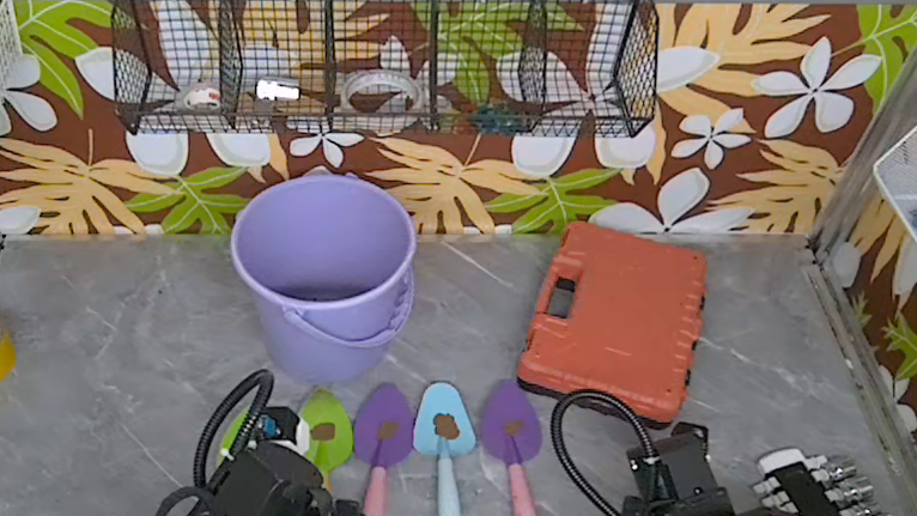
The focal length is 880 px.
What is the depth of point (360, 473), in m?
0.994
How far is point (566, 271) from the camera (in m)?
1.135
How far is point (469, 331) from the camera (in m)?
1.130
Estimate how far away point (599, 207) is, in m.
1.229
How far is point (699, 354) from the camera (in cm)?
108.3
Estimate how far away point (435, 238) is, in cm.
127.3
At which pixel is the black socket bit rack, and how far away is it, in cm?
(824, 490), 97.0 cm
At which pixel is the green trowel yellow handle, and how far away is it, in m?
(329, 448), 1.017 m
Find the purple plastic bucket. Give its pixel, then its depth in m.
(336, 260), 1.112 m
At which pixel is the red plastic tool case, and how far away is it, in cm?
(617, 320), 106.5 cm
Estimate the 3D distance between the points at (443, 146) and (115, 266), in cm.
47.2
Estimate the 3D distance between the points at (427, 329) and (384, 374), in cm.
9.1
